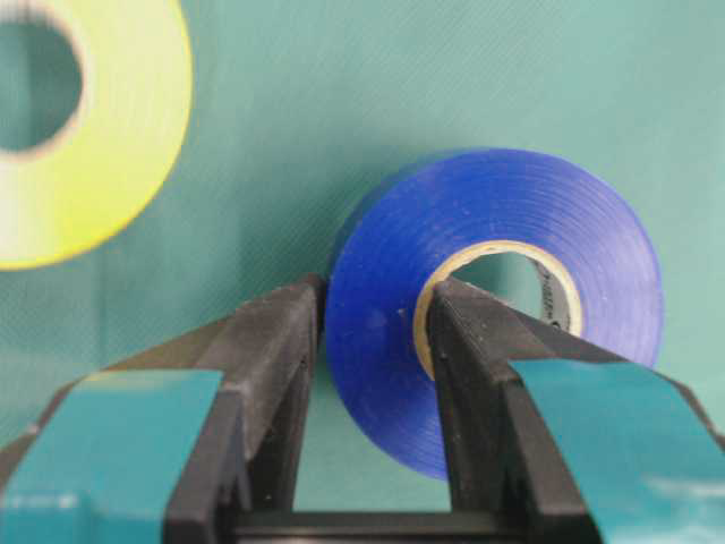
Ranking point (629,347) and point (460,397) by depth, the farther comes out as point (629,347).
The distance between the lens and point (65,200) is 15.6 cm.
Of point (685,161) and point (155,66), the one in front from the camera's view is point (155,66).
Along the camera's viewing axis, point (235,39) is 17.5 cm out.
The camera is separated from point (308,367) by 14.4 cm.
